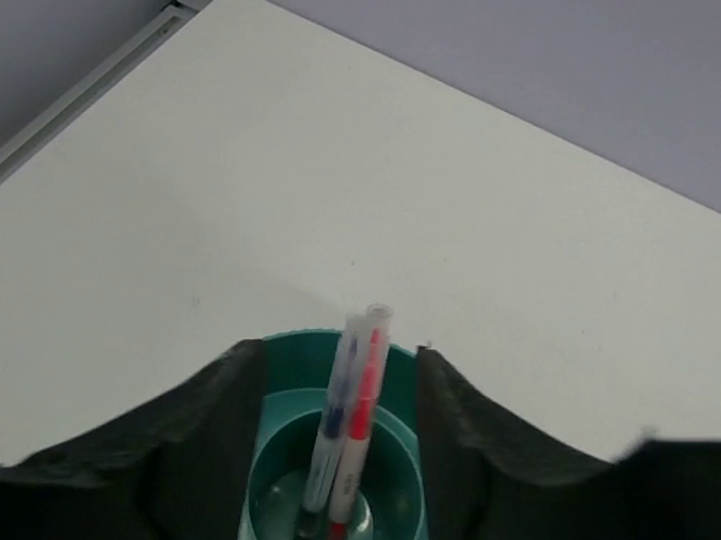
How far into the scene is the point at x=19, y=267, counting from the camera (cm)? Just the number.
34.2

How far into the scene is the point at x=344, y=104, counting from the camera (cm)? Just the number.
46.1

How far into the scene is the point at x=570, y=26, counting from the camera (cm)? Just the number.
41.3

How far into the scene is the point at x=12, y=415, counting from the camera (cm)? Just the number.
29.7

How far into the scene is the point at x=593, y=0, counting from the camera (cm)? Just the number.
39.3

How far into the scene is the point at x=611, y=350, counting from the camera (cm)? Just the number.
38.1

